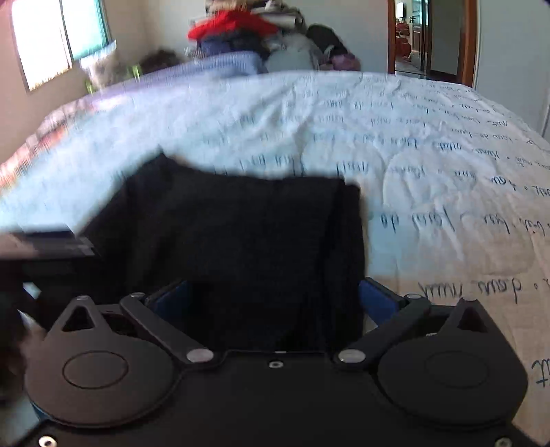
Comparing pixel (273, 112) with pixel (122, 222), the nearer to the camera is pixel (122, 222).
Pixel (224, 222) has a depth from the camera of 176 millimeters.
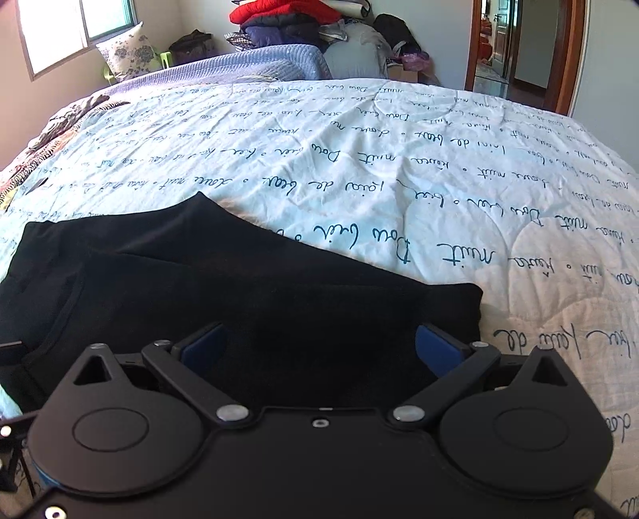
Comparing pixel (382, 216) with pixel (298, 92), the nearer to the camera is pixel (382, 216).
Pixel (220, 458) has a depth from the camera of 43 millimeters.
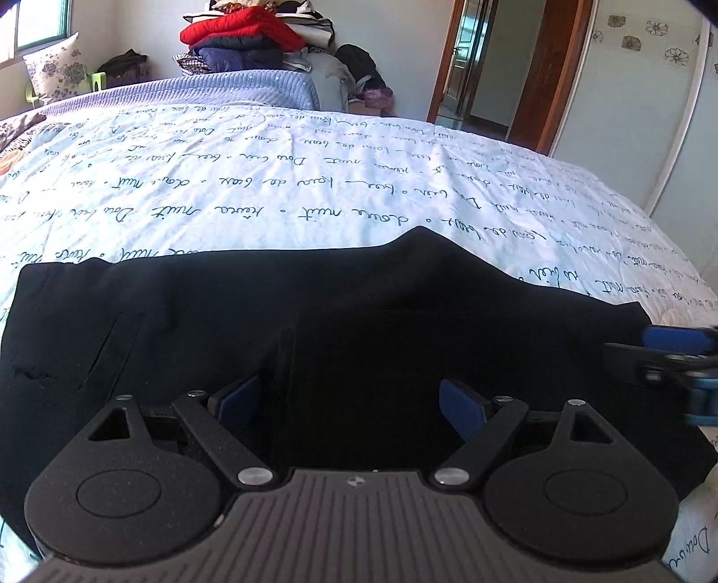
Comparing pixel (96, 121) with pixel (174, 93), the nearer to the camera is pixel (96, 121).
Pixel (397, 150) has a depth from the camera of 439 millimeters.
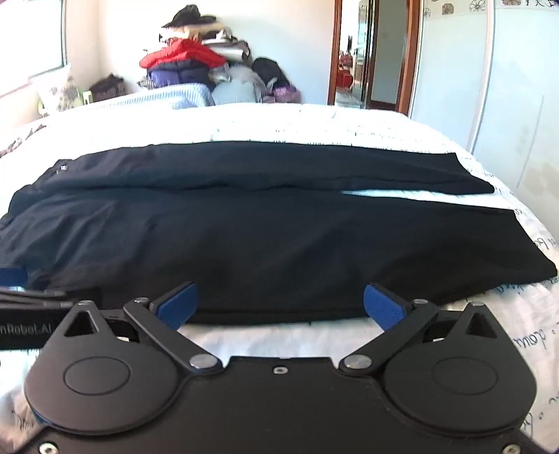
Comparing pixel (134, 307) with pixel (287, 405), the nearer to the camera is pixel (287, 405).
Pixel (211, 184) has a depth from the camera of 251 millimeters.
